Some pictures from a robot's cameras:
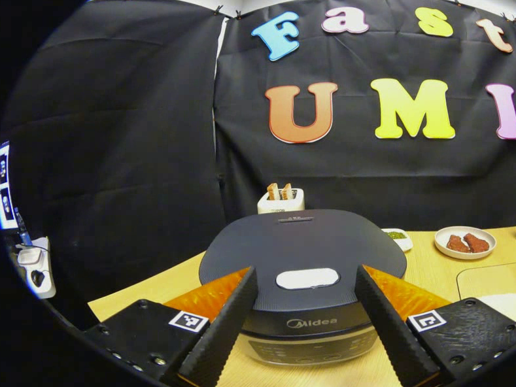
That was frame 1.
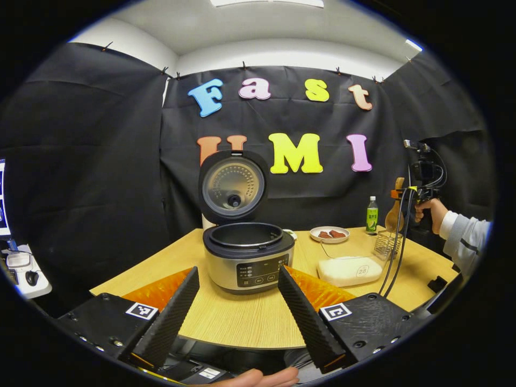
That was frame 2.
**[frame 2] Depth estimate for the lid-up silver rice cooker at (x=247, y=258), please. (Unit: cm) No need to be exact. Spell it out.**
Thirty-one centimetres.

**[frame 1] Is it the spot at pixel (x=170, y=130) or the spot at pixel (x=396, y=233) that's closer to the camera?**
The spot at pixel (x=396, y=233).

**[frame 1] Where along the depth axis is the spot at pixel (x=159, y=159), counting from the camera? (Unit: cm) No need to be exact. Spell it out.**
Seventy-eight centimetres.

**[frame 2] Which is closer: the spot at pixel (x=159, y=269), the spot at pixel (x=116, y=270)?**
The spot at pixel (x=159, y=269).

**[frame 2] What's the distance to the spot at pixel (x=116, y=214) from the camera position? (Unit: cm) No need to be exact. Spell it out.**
Sixty-five centimetres.

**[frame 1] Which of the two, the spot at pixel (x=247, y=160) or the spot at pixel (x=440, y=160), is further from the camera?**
The spot at pixel (x=247, y=160).

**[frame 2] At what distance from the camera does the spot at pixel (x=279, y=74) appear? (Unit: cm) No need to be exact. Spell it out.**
Ninety-four centimetres.

